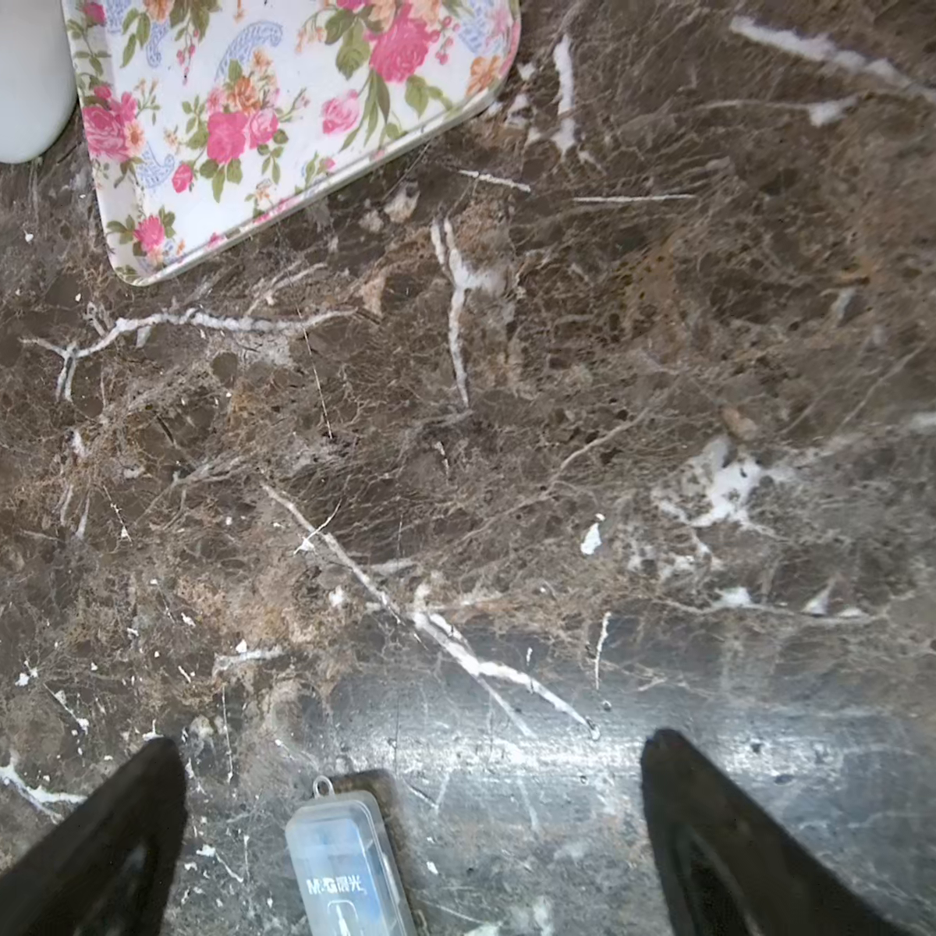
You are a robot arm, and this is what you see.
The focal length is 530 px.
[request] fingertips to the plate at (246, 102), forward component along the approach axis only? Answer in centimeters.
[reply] ~22 cm
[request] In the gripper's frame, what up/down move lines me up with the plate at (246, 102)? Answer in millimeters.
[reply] 119 mm up
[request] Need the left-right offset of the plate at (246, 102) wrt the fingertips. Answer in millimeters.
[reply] 79 mm left
